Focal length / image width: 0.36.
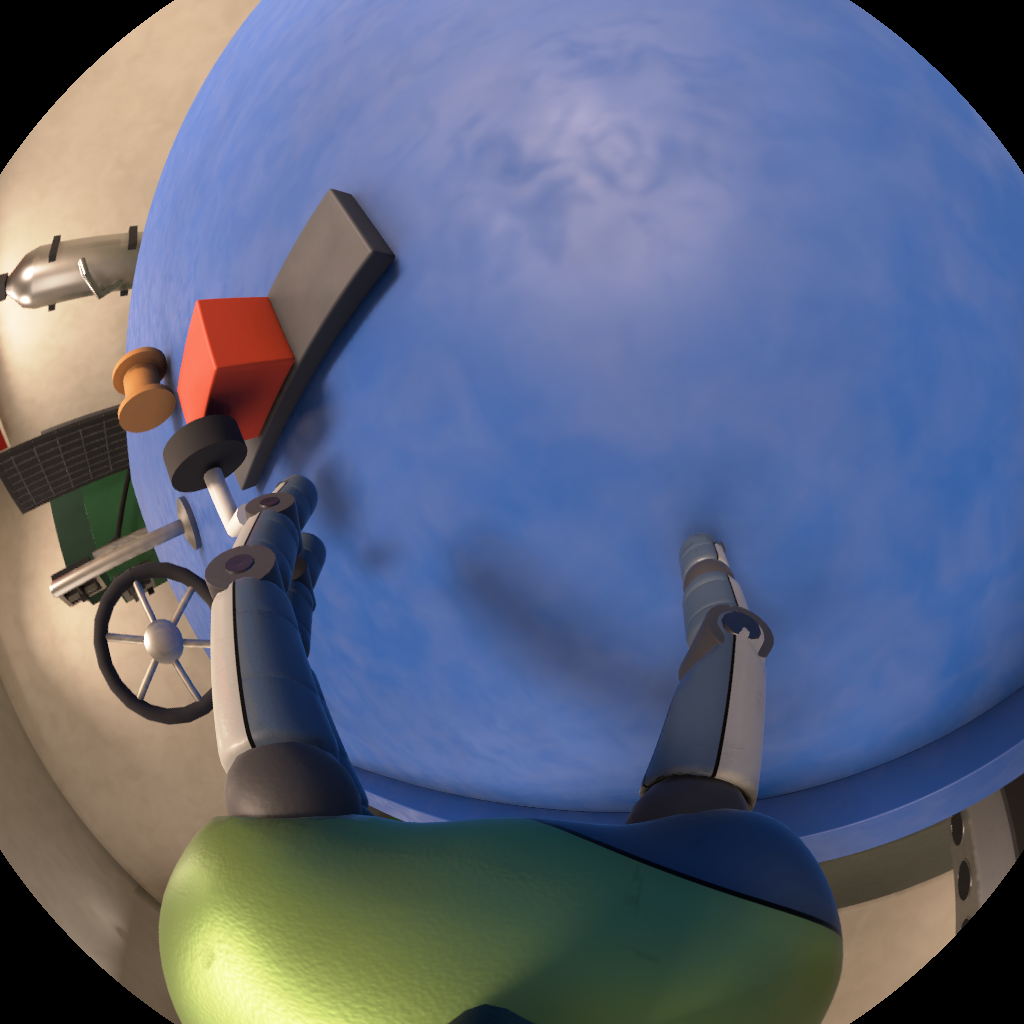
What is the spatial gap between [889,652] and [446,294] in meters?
0.277

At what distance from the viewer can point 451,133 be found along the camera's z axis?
113 millimetres

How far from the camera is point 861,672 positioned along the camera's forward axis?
0.369ft

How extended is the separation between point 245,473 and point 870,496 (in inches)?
16.26

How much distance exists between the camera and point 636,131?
3.34 inches

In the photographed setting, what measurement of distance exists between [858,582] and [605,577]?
119 mm

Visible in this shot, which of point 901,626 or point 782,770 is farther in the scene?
point 782,770

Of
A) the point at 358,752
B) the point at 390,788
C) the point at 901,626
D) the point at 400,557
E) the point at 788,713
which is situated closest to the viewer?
the point at 901,626

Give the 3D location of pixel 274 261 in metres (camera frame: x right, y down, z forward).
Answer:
(-0.181, -0.190, 0.194)

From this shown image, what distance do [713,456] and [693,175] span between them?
11.3cm

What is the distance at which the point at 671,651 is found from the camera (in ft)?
0.525

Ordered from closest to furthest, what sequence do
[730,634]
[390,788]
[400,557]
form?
[730,634], [400,557], [390,788]

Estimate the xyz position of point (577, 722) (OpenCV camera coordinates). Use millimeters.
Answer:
(42, 134, 207)

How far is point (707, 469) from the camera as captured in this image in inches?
5.00

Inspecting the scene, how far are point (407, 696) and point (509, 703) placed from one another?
0.382 ft

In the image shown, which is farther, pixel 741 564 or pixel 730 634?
pixel 741 564

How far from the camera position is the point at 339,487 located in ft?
0.758

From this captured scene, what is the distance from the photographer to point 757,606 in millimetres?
133

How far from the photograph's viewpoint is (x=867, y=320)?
0.076 m

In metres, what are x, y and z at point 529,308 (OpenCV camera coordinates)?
(0.007, -0.084, 0.136)

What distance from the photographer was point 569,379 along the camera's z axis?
0.460 ft

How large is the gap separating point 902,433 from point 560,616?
180 millimetres
